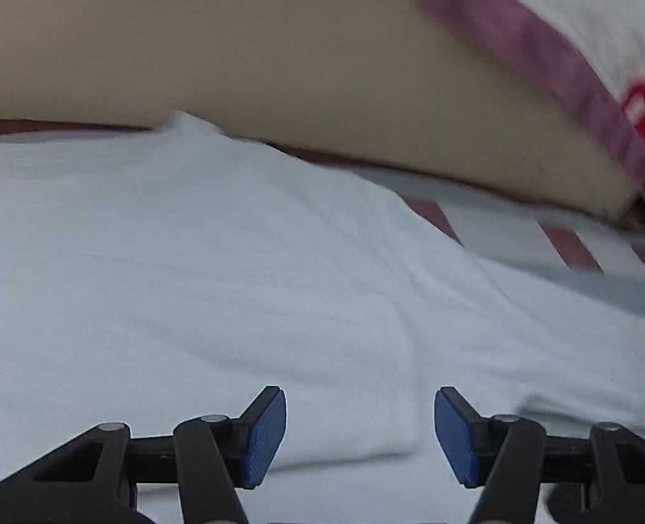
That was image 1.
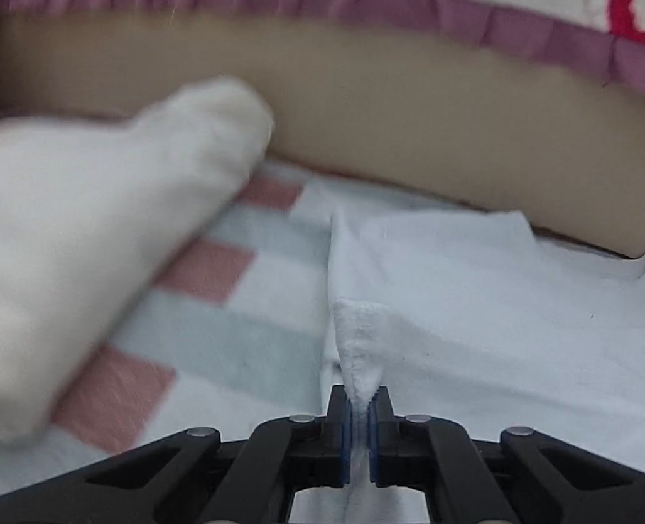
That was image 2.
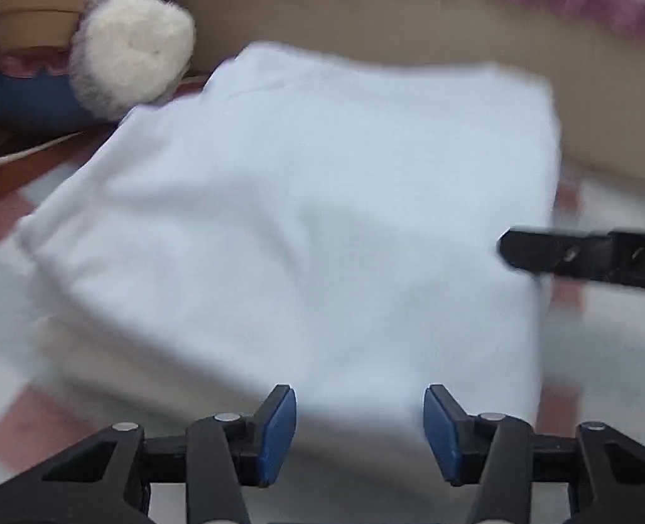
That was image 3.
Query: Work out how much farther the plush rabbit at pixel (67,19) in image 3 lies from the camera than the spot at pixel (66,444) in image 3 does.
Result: about 15.3 centimetres
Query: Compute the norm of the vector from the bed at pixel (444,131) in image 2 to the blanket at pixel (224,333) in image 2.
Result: about 29.6 centimetres
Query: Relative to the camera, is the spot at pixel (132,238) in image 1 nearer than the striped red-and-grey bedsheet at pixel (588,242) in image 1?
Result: yep
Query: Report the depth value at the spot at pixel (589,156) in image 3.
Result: about 45.0 centimetres
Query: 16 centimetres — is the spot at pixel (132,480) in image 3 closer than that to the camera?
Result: yep
